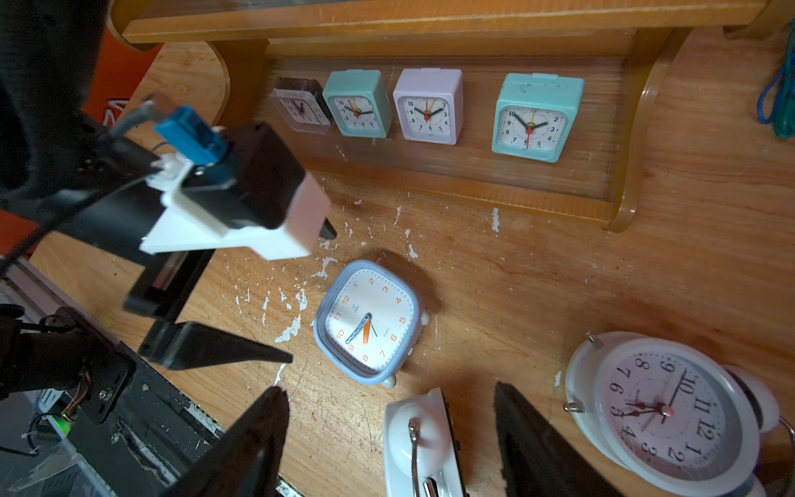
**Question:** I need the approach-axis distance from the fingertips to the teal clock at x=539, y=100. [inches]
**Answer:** 7.1

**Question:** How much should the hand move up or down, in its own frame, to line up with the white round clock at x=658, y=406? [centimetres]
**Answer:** 7.9 down

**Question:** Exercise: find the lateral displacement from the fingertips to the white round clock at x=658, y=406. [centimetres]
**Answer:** 17.2 right

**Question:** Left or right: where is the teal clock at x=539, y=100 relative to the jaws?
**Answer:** right

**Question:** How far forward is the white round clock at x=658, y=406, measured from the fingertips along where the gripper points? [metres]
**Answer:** 0.054

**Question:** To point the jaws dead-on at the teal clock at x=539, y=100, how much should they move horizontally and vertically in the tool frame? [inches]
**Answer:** 4.6 right, then 3.3 up

